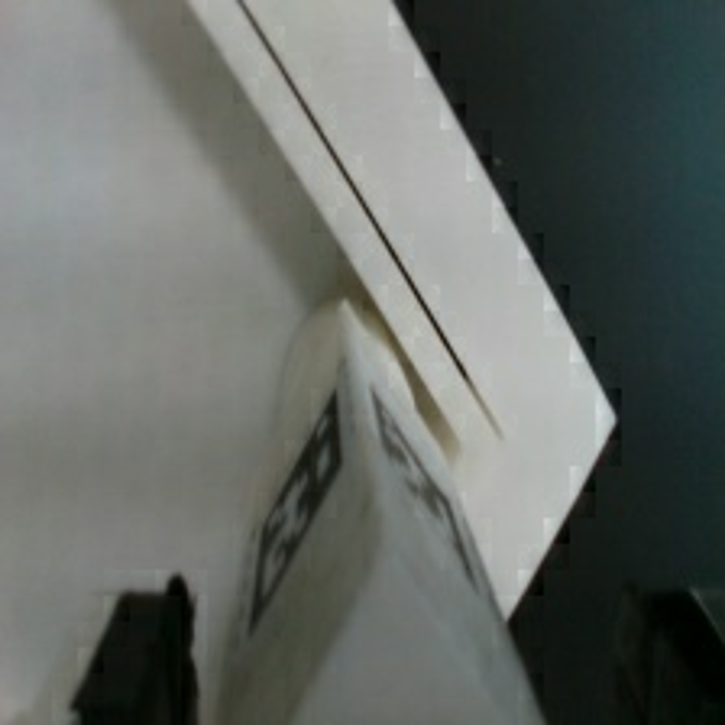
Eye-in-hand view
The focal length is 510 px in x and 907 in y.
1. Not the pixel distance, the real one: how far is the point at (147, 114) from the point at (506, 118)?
3.6 inches
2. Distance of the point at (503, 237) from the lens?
4.5 inches
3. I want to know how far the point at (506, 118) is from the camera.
5.4 inches
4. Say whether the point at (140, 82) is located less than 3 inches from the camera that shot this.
no
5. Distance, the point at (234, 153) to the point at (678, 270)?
5.0 inches
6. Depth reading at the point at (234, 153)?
5.1 inches
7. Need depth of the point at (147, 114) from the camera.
4.9 inches
